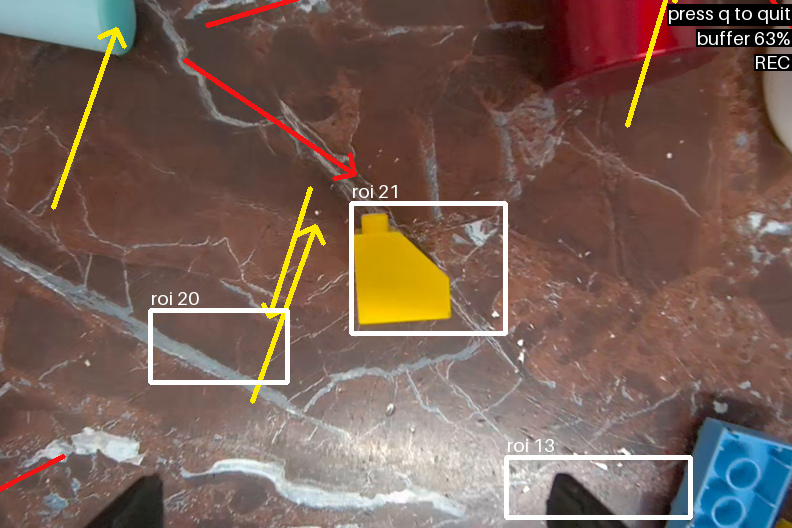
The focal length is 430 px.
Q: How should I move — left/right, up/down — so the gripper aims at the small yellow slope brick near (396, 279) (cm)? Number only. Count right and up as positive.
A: [1.6, 1.8]
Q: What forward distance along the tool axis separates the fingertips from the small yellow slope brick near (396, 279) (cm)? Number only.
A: 6.4
